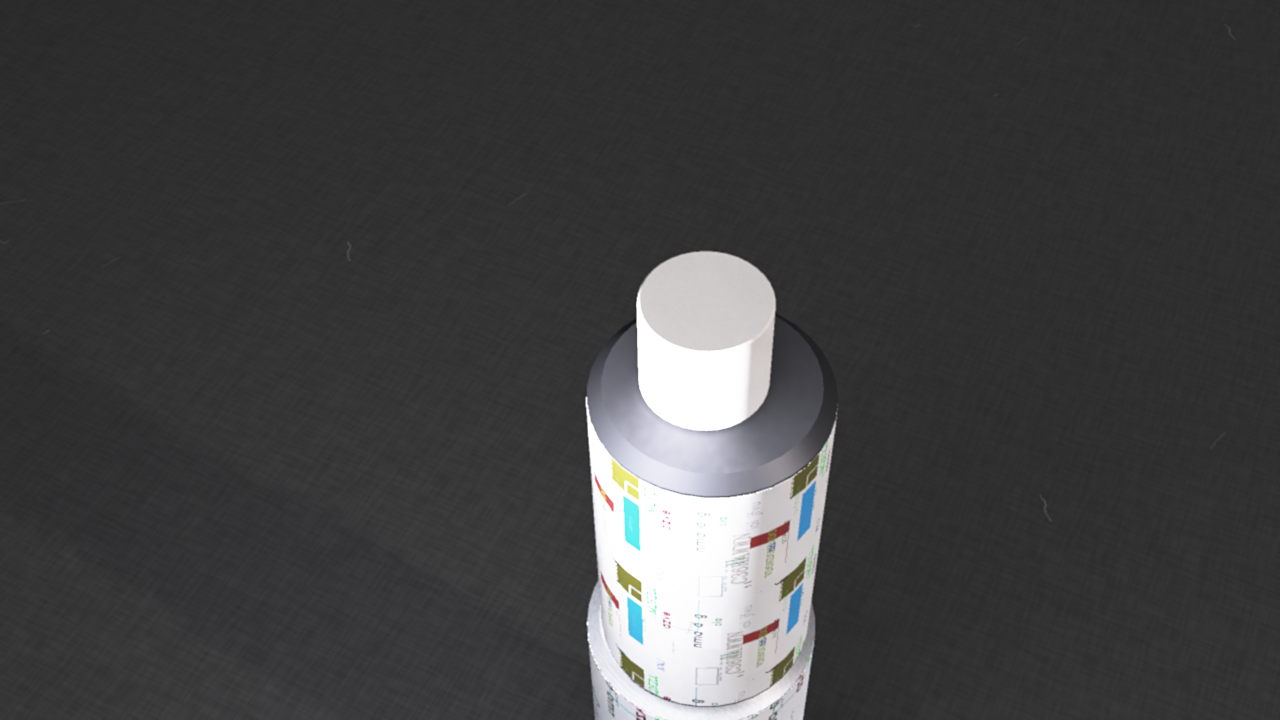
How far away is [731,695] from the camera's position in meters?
0.47

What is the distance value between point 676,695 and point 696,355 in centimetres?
14.4

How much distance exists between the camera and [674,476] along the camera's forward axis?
1.256ft

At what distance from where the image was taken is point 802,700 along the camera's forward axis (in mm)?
510

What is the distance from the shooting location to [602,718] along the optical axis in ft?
1.69

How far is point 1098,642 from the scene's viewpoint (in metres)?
0.69

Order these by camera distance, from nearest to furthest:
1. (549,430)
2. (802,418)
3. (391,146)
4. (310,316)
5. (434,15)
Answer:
(802,418), (549,430), (310,316), (391,146), (434,15)

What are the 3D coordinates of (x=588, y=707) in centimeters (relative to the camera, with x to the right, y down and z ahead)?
(-2.3, 15.2, 67.2)

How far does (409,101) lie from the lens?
92.8 centimetres

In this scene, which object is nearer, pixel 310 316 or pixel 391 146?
pixel 310 316

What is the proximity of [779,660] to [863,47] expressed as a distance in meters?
0.58

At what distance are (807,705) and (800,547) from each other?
0.27 m

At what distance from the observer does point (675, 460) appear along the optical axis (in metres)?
0.38

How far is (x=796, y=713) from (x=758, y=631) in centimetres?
8.0

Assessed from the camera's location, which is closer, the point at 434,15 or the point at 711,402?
the point at 711,402

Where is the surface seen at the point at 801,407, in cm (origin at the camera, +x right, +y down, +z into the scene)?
(4.2, 1.2, 39.4)

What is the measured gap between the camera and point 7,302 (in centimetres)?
82.9
